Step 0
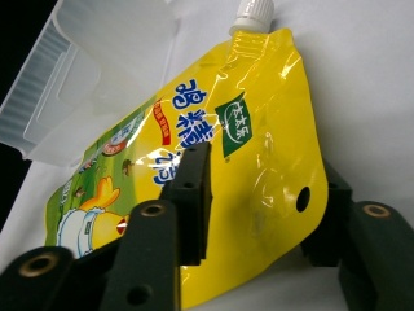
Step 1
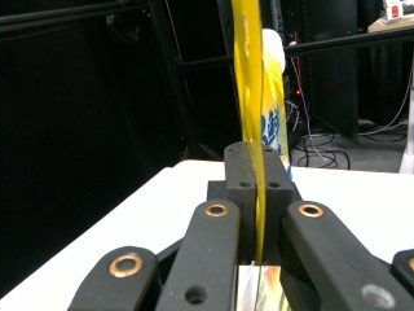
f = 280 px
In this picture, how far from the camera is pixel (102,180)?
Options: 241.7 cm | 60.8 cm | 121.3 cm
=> 121.3 cm
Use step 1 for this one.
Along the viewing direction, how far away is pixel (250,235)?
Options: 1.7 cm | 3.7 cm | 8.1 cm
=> 8.1 cm
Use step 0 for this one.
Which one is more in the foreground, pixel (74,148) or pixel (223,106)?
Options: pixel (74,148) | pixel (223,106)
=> pixel (223,106)
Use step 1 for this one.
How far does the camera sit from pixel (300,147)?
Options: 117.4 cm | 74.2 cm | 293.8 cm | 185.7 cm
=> 185.7 cm
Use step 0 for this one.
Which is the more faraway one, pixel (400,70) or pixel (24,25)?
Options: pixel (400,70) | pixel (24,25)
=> pixel (24,25)
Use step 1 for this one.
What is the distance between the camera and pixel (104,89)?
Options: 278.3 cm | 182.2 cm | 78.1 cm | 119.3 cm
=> 119.3 cm
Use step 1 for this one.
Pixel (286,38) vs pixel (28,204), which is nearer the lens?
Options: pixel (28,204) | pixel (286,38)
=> pixel (28,204)
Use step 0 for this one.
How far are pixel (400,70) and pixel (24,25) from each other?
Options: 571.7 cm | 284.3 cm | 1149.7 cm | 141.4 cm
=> 141.4 cm
